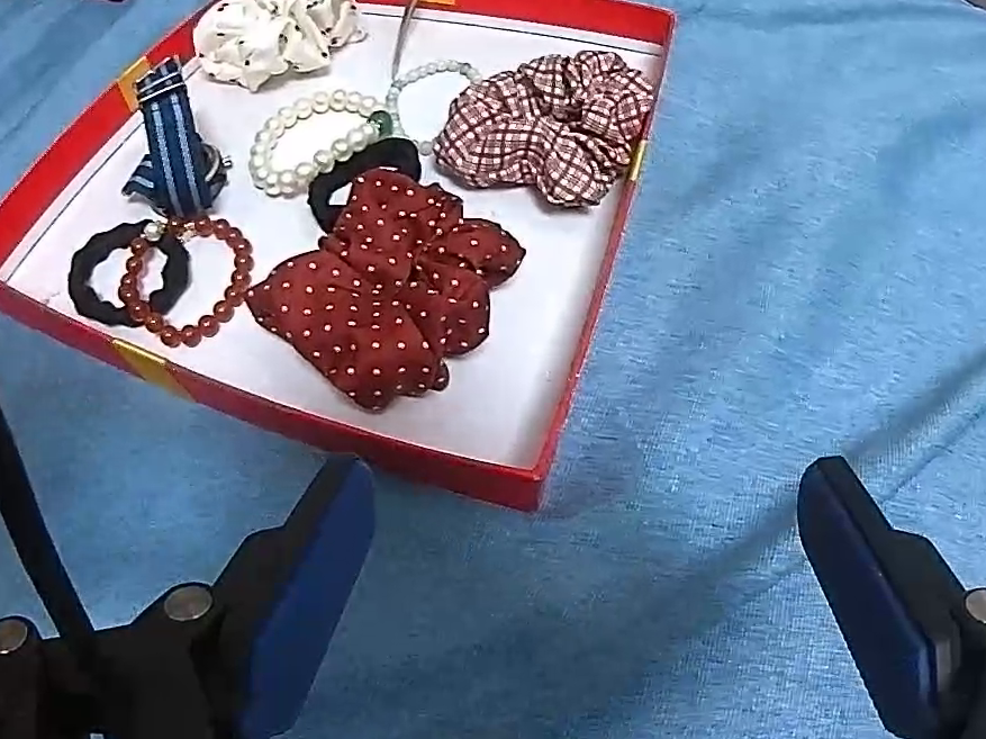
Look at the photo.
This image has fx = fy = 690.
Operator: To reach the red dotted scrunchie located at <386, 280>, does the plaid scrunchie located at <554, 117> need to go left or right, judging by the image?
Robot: left
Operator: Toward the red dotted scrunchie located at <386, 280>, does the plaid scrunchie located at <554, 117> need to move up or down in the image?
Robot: down
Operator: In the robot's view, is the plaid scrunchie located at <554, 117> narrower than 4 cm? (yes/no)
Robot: No.
